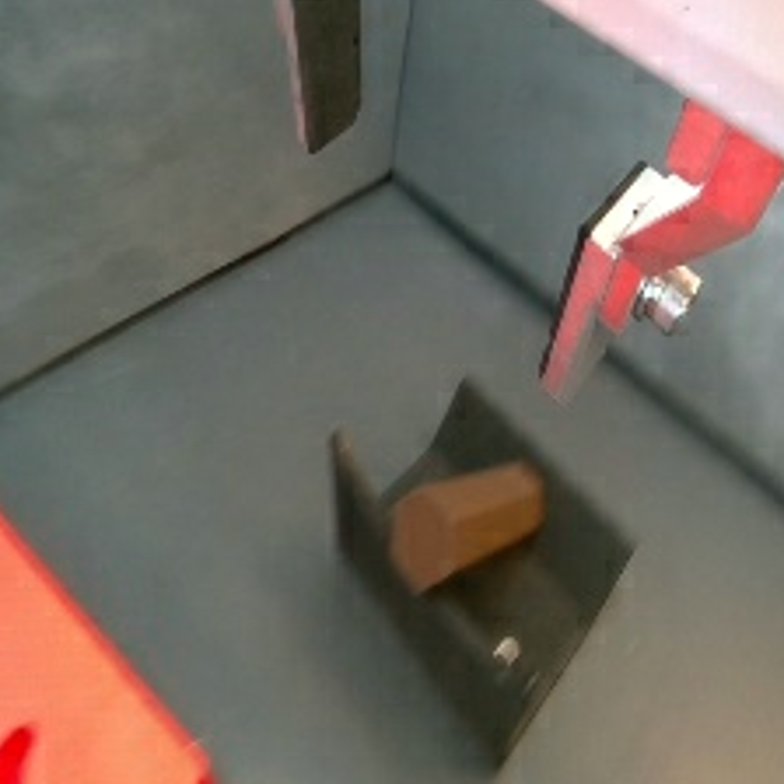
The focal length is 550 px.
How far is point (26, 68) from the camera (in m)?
0.37
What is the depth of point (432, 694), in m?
0.27
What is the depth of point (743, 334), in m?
0.36
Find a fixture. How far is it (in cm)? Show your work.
Pixel: (491, 575)
Edges: (396, 614), (573, 482)
Size in pixels = sqrt((573 - 396)^2 + (614 - 482)^2) = 221 px
Real size ≈ 11.0 cm
Distance = focal length * real size / size in pixels = 550 * 11.0 / 221 = 27.4 cm
